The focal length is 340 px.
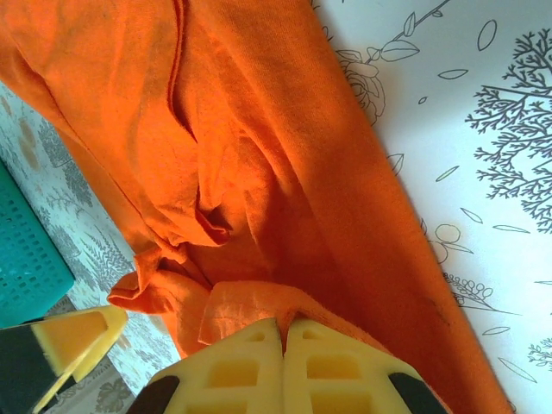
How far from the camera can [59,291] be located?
48.8 centimetres

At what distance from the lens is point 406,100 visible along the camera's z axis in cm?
11.1

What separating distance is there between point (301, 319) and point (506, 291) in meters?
0.081

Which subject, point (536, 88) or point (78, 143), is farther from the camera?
point (78, 143)

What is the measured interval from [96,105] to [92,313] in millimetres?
143

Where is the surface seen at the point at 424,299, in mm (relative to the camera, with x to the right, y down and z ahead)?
(59, 37, 134)

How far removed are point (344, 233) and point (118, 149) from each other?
162mm

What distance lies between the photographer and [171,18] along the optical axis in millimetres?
141

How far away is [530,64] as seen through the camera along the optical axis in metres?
0.088

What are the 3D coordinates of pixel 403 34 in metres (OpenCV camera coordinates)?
(0.038, -0.053, 0.103)

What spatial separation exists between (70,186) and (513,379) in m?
0.384

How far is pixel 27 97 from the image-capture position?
23.9 centimetres

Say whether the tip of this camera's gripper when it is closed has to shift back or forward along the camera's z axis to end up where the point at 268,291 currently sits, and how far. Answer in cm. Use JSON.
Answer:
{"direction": "forward", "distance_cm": 4.1}

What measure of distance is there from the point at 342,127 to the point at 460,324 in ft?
0.298

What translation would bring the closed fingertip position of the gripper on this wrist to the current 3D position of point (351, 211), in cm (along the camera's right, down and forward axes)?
(2.8, -3.4, 4.0)

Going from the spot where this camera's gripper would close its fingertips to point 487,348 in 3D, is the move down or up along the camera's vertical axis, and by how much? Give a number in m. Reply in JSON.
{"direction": "down", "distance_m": 0.021}

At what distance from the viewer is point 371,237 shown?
0.441 feet

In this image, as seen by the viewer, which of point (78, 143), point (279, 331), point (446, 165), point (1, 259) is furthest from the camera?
point (1, 259)

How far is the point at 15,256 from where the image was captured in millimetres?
447

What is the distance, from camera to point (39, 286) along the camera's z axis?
0.468 metres

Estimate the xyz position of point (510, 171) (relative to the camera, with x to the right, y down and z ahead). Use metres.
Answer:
(0.071, -0.011, 0.102)

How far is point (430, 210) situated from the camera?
123mm

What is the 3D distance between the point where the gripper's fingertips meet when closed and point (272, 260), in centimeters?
7.5

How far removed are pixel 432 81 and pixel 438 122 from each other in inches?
0.52

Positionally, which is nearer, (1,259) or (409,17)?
(409,17)

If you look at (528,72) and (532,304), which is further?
(532,304)

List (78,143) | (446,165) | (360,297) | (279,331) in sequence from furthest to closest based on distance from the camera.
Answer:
1. (78,143)
2. (360,297)
3. (446,165)
4. (279,331)
